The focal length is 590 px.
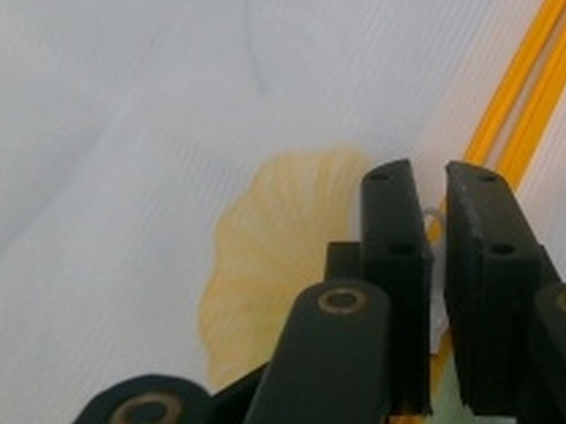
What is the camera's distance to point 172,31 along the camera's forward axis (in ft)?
0.407

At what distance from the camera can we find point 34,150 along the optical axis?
0.126 metres

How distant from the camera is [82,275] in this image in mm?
117

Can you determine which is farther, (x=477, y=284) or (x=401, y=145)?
(x=401, y=145)

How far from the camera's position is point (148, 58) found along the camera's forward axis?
123mm

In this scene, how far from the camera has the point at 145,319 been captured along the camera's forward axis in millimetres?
113

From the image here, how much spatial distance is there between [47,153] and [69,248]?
20mm

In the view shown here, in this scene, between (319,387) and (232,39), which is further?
(232,39)

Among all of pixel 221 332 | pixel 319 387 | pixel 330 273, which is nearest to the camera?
pixel 319 387

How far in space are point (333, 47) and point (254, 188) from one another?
3.3cm

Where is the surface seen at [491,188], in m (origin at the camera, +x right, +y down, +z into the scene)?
(0.033, -0.004, 0.090)

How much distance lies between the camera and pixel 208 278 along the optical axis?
113 mm

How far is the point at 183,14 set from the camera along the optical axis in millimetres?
125

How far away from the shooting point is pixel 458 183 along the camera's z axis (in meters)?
0.092

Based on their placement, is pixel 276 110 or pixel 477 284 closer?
pixel 477 284

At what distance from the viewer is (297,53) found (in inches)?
4.74

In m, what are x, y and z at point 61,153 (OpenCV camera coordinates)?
(-0.042, -0.011, 0.124)

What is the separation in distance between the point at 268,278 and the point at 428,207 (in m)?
0.030

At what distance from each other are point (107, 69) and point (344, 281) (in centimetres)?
7.2

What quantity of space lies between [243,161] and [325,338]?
0.057m

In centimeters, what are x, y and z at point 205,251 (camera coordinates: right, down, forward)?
(-1.4, 0.7, 11.4)

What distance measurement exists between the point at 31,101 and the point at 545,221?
10.4 centimetres

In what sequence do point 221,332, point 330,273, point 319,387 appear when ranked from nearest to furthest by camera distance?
point 319,387, point 330,273, point 221,332
